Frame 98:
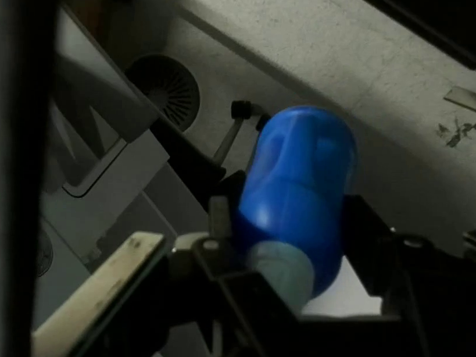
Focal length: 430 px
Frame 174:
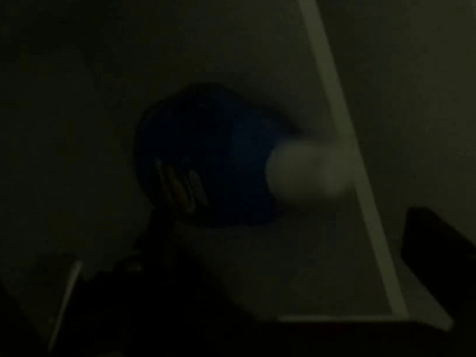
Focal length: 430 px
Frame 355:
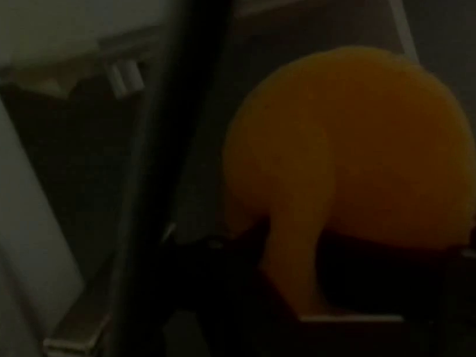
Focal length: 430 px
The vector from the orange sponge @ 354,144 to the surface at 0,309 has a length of 10.4cm.
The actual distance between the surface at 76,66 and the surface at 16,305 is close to 7.0cm.
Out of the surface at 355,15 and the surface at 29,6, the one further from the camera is the surface at 355,15.
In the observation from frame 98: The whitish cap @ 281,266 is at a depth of 13.5cm.
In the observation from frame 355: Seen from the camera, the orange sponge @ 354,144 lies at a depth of 12.4cm.
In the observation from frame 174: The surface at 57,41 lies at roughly 35.1cm from the camera.
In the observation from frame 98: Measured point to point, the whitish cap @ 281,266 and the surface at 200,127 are 108.0cm apart.
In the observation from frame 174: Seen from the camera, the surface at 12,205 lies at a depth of 36.0cm.
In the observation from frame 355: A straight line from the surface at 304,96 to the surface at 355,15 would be 12.6cm long.
